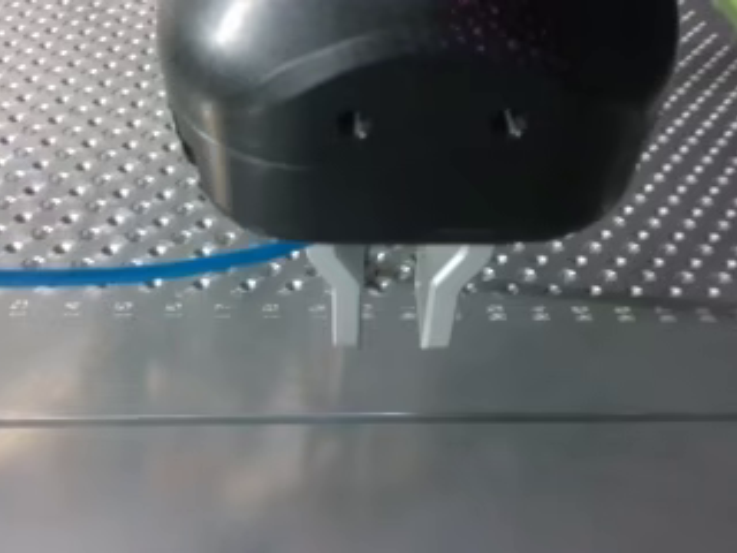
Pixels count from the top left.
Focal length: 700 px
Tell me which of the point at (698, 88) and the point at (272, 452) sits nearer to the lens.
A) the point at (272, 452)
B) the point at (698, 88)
A
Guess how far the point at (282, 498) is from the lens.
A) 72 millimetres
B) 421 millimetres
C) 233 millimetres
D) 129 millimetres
C
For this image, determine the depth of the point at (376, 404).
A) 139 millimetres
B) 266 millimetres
B
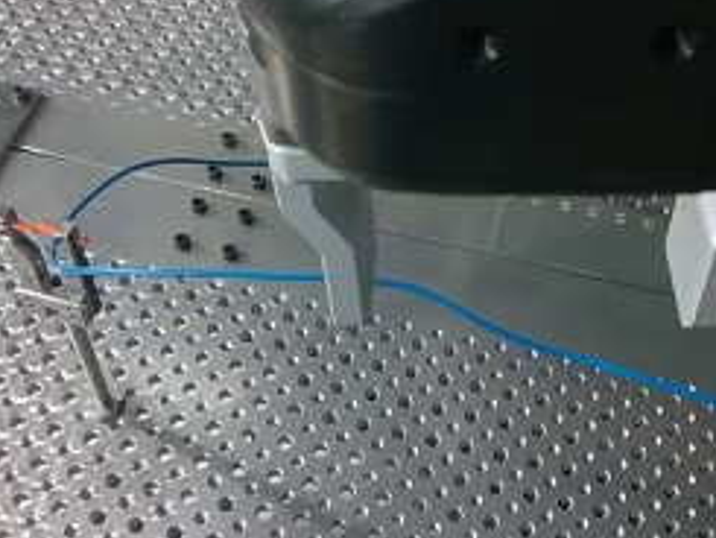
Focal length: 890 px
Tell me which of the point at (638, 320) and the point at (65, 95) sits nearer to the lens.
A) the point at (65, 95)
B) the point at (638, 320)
B
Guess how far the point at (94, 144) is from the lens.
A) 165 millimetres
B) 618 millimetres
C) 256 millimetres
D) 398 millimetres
B
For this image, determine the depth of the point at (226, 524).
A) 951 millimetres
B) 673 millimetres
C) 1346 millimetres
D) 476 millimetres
D
